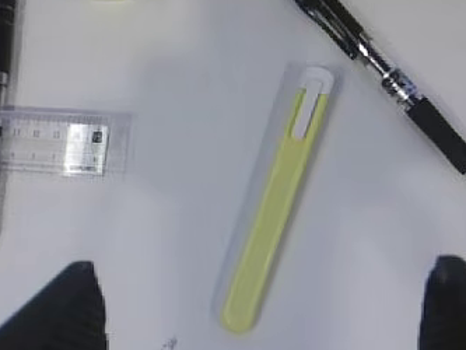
Question: Forward gap along the approach axis between gripper tips and the yellow-green knife located at [276, 195]?
Answer: Approximately 0.177 m

Question: distance left right from fingers to the yellow-green knife located at [276, 195]?
Answer: 0.012 m to the right

